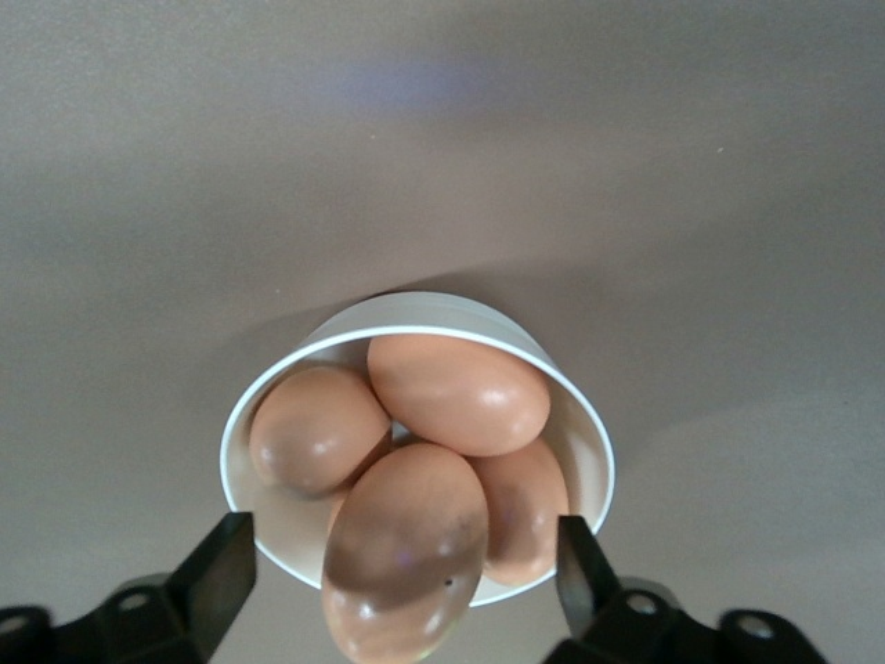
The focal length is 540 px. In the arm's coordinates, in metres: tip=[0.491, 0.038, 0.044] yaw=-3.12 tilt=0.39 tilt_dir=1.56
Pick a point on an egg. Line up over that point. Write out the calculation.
Egg: at (407, 554)
Spot straight below the gripper: (410, 529)
Error right in the image ≈ 0.000 m
Error up in the image ≈ 0.013 m (as if seen from straight overhead; perspective puts the point's pixel below the landing spot)
Image right, in the arm's axes = (cos(yaw), sin(yaw)) = (cos(-3.12), sin(-3.12)) = (-1.000, -0.022)
Image up, in the arm's axes = (-sin(yaw), cos(yaw)) = (0.022, -1.000)
Move = error right * image right + error up * image up = 0.000 * (-1.000, -0.022) + 0.013 * (0.022, -1.000) = (0.000, -0.013) m
Goal = tip + move = (0.491, 0.038) + (0.000, -0.013) = (0.491, 0.025) m
Length of the move = sqrt(0.000^2 + (-0.013)^2) = 0.013 m
Lined up already (within 0.02 m)? 0.013 < 0.02, so yes
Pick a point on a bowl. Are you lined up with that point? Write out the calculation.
Bowl: at (273, 541)
Spot straight below the gripper: (410, 529)
Error right in the image ≈ -0.048 m
Error up in the image ≈ -0.020 m
Image right, in the arm's axes = (cos(yaw), sin(yaw)) = (cos(-3.12), sin(-3.12)) = (-1.000, -0.022)
Image up, in the arm's axes = (-sin(yaw), cos(yaw)) = (0.022, -1.000)
Move = error right * image right + error up * image up = -0.048 * (-1.000, -0.022) + (-0.020) * (0.022, -1.000) = (0.048, 0.021) m
Goal = tip + move = (0.491, 0.038) + (0.048, 0.021) = (0.539, 0.059) m
Length of the move = sqrt(0.048^2 + 0.021^2) = 0.052 m
Lined up (within 0.02 m)? 0.052 >= 0.02, so no
